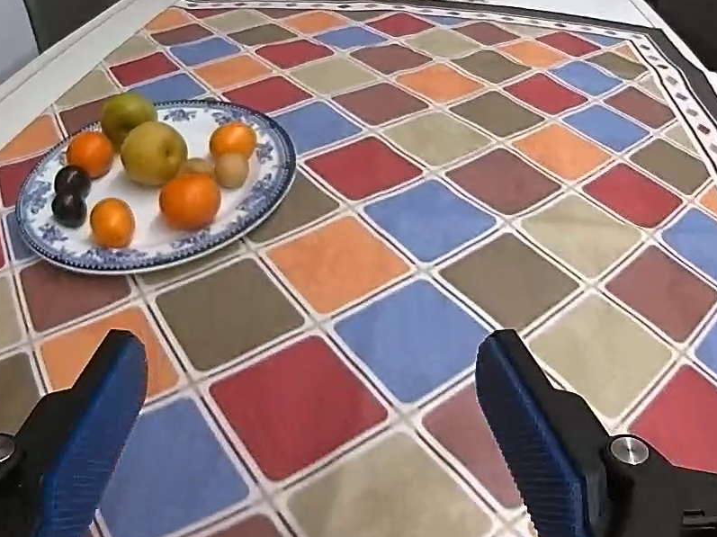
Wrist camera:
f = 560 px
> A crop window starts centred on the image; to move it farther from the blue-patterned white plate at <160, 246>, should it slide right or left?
Right
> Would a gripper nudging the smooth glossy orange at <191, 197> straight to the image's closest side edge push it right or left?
Left
